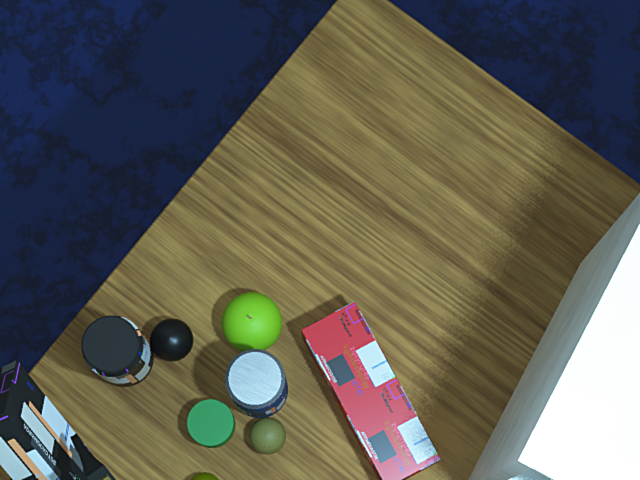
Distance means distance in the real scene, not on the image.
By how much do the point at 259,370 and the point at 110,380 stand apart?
7.07 inches

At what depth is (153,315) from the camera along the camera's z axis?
178.9 cm

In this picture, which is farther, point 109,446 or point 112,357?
point 109,446

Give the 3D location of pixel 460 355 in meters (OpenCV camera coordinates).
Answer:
(0.166, 0.136, 1.777)

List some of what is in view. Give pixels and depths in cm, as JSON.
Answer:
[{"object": "can", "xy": [257, 383], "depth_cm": 164.9}, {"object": "ball", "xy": [267, 435], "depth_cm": 171.6}]

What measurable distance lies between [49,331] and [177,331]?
0.79m

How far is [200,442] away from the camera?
172.2 cm

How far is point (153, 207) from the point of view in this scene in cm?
251.5

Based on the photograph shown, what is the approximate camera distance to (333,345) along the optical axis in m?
1.71

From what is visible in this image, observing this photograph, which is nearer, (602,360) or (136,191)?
(602,360)

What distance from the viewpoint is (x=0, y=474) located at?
5.748 ft

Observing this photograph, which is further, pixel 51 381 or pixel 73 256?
pixel 73 256

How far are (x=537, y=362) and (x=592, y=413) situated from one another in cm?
39.3

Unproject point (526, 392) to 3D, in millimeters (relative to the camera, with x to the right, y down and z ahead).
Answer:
(213, 157, 1552)

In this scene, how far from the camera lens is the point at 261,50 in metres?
2.57

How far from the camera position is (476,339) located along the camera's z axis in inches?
70.10

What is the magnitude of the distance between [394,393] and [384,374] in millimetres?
24

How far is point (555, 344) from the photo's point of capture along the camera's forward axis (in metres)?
1.50
